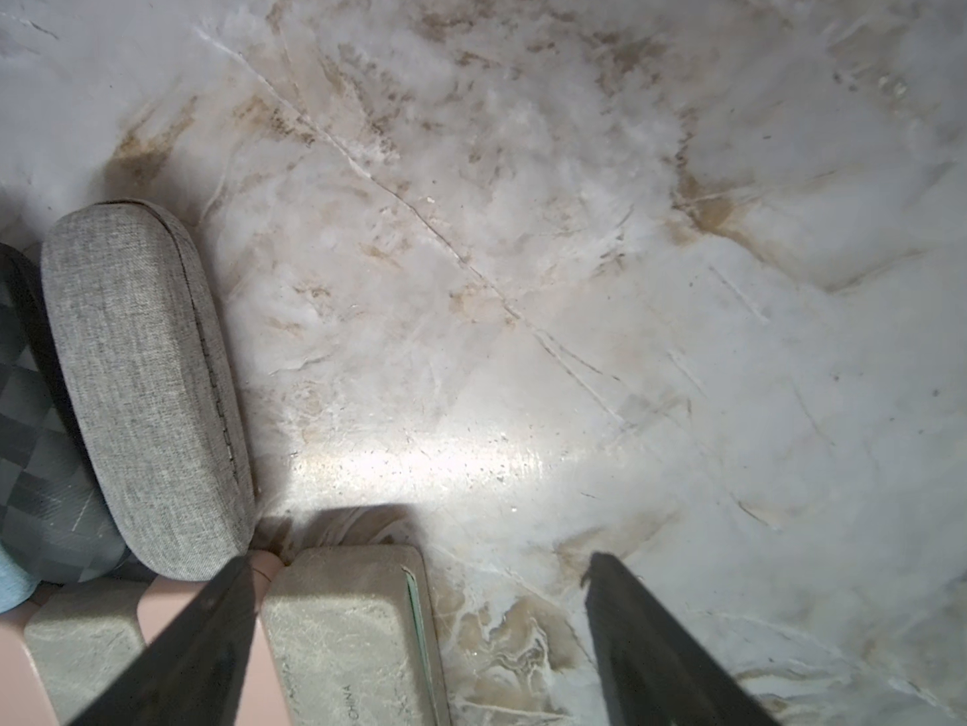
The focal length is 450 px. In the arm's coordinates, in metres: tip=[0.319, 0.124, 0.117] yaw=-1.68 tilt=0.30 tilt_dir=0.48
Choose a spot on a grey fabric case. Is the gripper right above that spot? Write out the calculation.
Grey fabric case: at (134, 320)
Going straight down, the gripper lands at: (467, 396)
Offset right in the picture ≈ -0.124 m
Offset up in the picture ≈ 0.035 m
Picture right, in the arm's axes = (cos(yaw), sin(yaw)) = (cos(-1.68), sin(-1.68)) = (-0.109, -0.994)
Picture up, in the arm's axes = (-sin(yaw), cos(yaw)) = (0.994, -0.109)
Move = offset right * picture right + offset up * picture up = -0.124 * (-0.109, -0.994) + 0.035 * (0.994, -0.109) = (0.048, 0.119) m
Goal = tip + move = (0.319, 0.124) + (0.048, 0.119) = (0.367, 0.243) m
Length of the move = sqrt(0.048^2 + 0.119^2) = 0.128 m
Lined up (within 0.02 m)? 0.128 >= 0.02, so no
